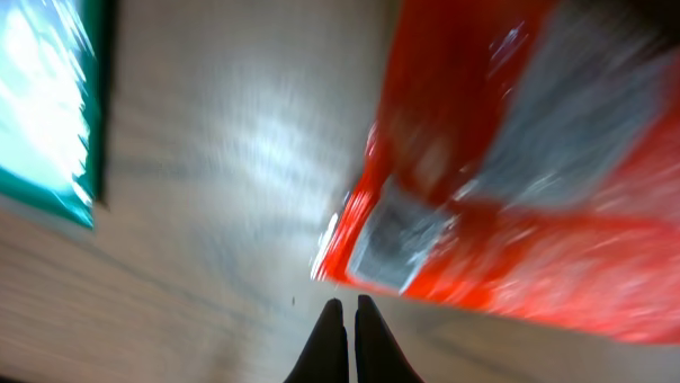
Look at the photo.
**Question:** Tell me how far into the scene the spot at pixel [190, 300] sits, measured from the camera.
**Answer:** 17.8 cm

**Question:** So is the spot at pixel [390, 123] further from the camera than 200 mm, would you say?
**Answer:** no

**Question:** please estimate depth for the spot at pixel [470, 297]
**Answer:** 14.3 cm

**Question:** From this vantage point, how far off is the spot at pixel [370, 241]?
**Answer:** 13.7 cm

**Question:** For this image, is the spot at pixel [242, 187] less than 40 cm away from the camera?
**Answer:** yes

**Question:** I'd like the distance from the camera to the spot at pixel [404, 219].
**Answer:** 12.9 cm

